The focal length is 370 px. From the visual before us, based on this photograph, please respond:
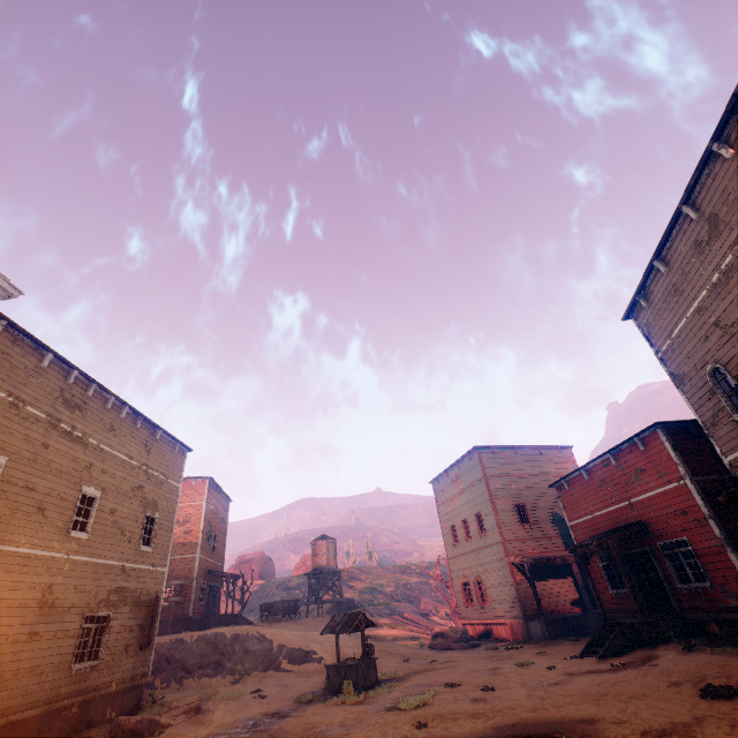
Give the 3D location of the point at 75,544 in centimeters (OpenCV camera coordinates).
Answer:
(-1033, 619, 1298)

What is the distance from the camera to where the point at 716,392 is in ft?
36.8

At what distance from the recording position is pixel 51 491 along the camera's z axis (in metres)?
12.3

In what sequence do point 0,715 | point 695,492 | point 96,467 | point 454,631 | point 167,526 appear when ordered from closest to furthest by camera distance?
point 0,715, point 695,492, point 96,467, point 167,526, point 454,631

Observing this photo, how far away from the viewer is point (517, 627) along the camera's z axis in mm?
21234

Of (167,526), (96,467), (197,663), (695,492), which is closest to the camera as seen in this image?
(695,492)

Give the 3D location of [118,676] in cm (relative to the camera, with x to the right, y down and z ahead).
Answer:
(-953, 1168, 1402)

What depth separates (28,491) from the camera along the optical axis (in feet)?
37.9

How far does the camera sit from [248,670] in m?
19.5

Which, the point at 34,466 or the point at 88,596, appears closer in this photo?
the point at 34,466

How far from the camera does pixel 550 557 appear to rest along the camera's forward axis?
20.5 m

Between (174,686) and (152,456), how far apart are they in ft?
39.8

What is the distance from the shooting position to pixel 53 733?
1141 cm

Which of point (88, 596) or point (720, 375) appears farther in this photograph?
point (88, 596)

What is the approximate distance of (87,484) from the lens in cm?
1383

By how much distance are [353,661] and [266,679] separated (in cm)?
779

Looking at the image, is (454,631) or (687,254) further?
(454,631)

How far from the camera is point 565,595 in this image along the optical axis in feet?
71.6

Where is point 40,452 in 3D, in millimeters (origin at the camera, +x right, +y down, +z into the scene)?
(-10808, 2754, 12156)

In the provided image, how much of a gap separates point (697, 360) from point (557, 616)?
16.0 metres

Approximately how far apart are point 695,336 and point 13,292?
70.7 feet

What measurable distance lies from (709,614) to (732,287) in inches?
430

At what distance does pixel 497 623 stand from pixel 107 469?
23.4 meters
